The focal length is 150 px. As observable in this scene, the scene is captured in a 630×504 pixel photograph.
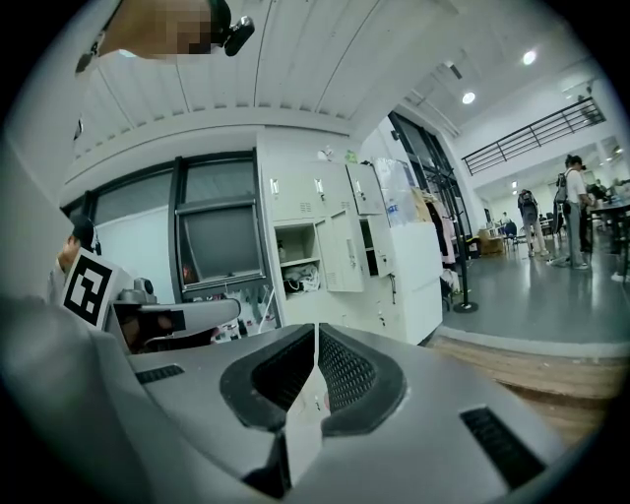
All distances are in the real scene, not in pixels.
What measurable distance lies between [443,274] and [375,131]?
8.081ft

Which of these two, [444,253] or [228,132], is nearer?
[228,132]

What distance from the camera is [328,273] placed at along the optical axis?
2.781 feet

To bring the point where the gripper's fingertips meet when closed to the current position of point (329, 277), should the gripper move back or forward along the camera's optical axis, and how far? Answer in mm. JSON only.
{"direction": "forward", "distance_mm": 740}

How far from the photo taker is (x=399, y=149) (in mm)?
2090

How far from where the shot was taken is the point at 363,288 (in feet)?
2.219

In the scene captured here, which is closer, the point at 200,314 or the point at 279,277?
the point at 200,314

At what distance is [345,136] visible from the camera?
169.6cm

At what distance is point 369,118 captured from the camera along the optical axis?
4.461ft

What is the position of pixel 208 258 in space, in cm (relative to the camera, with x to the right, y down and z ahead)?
(-117.3, 7.5, 141.9)

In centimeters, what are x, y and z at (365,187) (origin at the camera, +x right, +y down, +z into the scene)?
(38.4, -49.2, 105.6)

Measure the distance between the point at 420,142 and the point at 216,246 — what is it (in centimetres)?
542.5

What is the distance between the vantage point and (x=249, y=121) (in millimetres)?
1214

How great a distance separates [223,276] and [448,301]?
258.5cm

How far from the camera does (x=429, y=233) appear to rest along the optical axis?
108.8cm

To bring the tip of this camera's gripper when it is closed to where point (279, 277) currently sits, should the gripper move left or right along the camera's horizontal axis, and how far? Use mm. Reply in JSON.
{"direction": "left", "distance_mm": 189}

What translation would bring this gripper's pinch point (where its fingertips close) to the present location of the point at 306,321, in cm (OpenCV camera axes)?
(-4.3, 34.0, 68.3)

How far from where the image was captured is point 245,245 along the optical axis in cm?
154.1

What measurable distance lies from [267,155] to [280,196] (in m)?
0.840

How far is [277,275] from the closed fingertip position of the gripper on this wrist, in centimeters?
70.2

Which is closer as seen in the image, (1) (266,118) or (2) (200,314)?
(2) (200,314)

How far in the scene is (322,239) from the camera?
86.2 centimetres

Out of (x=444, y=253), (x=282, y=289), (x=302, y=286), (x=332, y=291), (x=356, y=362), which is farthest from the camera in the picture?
(x=444, y=253)

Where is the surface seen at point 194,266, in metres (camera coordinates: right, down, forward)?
(-1.325, 0.161, 1.360)

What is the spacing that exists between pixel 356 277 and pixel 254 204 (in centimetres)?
128.9

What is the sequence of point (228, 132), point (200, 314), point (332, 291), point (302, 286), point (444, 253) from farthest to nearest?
point (444, 253) > point (228, 132) > point (302, 286) > point (332, 291) > point (200, 314)

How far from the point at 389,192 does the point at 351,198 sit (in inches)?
15.43
